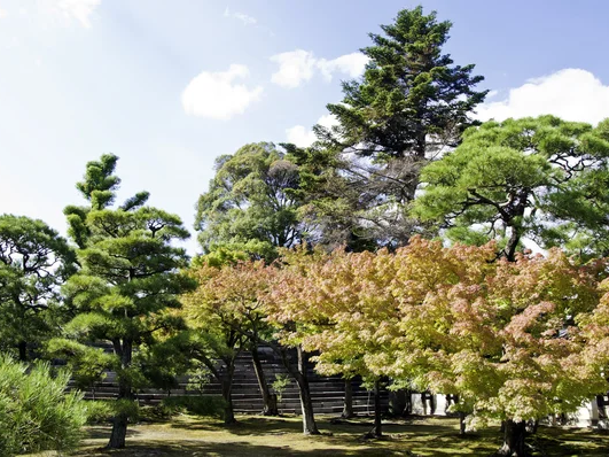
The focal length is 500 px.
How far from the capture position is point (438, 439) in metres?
13.6

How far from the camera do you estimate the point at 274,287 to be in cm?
1356

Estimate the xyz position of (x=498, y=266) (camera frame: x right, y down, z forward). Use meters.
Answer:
(3.81, 0.76, 9.94)

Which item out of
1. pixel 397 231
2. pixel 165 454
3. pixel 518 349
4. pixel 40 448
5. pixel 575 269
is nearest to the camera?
pixel 40 448

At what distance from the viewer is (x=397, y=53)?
24924 mm

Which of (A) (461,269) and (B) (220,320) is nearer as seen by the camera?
(A) (461,269)

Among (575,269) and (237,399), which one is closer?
(575,269)

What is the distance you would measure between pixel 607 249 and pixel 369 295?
7.05 meters

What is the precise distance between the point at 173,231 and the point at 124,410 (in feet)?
14.2

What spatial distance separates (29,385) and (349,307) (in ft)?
21.1

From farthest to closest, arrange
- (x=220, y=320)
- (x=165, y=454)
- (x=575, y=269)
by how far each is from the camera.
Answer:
(x=220, y=320) > (x=165, y=454) > (x=575, y=269)

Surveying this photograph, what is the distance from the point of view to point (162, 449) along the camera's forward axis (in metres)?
11.8

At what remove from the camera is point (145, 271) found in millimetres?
12577

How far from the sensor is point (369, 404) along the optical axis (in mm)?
21358

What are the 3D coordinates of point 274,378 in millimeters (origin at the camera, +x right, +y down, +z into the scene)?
(-1334, 6688, 22487)

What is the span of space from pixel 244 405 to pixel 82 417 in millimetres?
15356

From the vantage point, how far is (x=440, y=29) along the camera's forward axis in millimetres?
24774

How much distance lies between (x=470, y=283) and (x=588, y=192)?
4.70 metres

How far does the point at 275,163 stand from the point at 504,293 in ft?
85.4

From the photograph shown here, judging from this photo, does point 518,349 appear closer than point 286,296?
Yes

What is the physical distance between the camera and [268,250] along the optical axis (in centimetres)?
2861

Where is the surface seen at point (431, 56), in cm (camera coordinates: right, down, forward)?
(617, -831, 2447)

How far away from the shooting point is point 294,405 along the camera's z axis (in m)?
20.7
